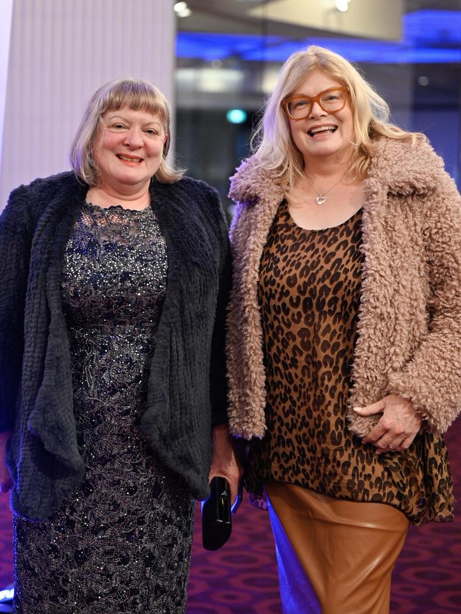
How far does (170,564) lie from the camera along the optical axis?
2.05 metres

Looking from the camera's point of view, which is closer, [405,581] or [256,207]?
[256,207]

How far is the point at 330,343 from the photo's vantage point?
6.67 feet

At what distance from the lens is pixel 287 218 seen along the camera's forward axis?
2.18 meters

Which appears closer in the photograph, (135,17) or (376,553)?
(376,553)

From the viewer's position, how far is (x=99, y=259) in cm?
196

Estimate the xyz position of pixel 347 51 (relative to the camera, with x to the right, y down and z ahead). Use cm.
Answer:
(123, -267, 844)

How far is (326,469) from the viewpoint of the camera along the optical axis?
203cm

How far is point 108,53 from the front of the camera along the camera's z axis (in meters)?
3.94

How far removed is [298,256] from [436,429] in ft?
1.80

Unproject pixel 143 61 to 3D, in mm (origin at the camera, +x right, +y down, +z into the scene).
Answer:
(-431, -1212, 3988)

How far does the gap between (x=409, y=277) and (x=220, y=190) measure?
7363 mm

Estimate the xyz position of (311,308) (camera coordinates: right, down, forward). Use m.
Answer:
(0.20, 0.00, 2.03)

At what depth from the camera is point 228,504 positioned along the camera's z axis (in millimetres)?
2205

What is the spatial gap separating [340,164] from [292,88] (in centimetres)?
24

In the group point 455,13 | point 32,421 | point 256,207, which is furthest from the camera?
point 455,13

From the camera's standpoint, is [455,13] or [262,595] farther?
[455,13]

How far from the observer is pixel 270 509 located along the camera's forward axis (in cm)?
223

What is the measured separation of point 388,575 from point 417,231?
87 centimetres

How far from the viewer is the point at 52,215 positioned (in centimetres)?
199

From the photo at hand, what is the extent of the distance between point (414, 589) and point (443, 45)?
6917 mm

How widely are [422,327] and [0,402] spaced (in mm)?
1077

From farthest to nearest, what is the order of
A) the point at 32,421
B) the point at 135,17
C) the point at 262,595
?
1. the point at 135,17
2. the point at 262,595
3. the point at 32,421
